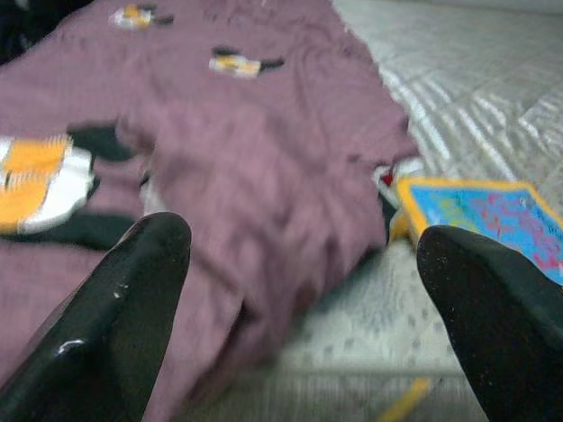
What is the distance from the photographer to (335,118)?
0.50 metres

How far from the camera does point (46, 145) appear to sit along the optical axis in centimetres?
39.7

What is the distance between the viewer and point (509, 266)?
70mm

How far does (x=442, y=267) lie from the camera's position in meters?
0.09

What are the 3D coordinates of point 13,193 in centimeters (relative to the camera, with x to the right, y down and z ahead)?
(-24.4, -1.6, 33.4)

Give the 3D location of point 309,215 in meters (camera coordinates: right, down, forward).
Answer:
(0.019, 0.004, 0.252)

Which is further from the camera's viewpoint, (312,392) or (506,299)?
(312,392)

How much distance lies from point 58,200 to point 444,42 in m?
0.95

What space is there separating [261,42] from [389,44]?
12.98 inches

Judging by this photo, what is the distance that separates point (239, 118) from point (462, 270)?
0.854 feet

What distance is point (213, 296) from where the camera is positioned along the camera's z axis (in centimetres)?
20.8

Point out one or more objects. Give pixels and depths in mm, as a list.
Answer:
- book (483, 218): 383 mm

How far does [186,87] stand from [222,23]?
33.3cm

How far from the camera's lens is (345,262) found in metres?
0.27

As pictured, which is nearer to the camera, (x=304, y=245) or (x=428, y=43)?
(x=304, y=245)

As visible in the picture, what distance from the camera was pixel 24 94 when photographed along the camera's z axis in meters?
0.48

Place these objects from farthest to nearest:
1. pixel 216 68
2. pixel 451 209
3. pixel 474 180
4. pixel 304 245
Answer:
1. pixel 216 68
2. pixel 474 180
3. pixel 451 209
4. pixel 304 245

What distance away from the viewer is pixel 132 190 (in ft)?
1.15
